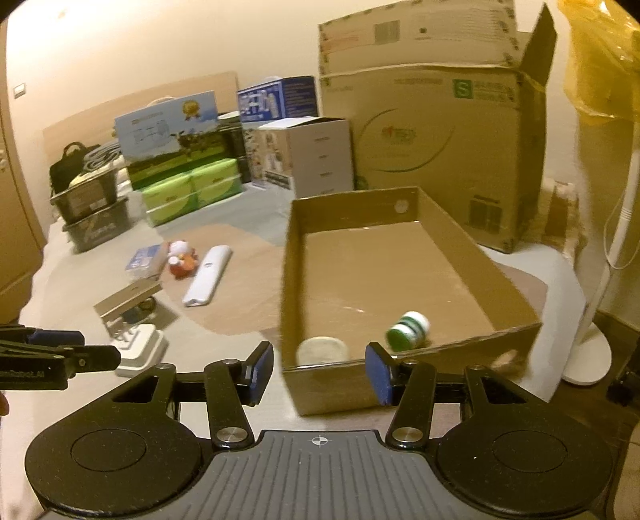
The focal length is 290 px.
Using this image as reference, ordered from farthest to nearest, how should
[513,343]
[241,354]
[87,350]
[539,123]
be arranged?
[539,123], [241,354], [513,343], [87,350]

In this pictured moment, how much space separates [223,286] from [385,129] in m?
0.362

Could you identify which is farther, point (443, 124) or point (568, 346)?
point (443, 124)

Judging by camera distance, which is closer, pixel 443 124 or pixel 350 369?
pixel 350 369

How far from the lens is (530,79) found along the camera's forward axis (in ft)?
0.900

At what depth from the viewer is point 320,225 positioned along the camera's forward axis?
19.25 inches

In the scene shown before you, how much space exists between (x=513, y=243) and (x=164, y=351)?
50.0cm

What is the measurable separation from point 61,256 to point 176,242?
51.4 centimetres

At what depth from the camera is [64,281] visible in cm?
47.9

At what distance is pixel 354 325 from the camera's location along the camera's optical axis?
312 millimetres

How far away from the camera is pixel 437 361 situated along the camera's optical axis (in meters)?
0.199

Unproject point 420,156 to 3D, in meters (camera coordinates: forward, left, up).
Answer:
(0.429, -0.161, 0.192)

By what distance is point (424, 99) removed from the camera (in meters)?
0.370

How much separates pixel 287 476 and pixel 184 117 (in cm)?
79.7

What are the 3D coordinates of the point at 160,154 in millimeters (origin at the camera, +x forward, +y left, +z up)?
(628, 394, 306)

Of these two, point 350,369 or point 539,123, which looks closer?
point 350,369

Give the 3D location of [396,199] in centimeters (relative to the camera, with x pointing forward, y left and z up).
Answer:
(47.2, -12.9, 12.8)

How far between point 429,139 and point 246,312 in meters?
0.363

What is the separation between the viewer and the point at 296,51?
123.7 cm

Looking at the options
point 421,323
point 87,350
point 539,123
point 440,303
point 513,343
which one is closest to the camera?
point 87,350

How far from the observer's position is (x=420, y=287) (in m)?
0.349

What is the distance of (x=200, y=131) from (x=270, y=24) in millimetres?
1197

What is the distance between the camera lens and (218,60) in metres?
1.542
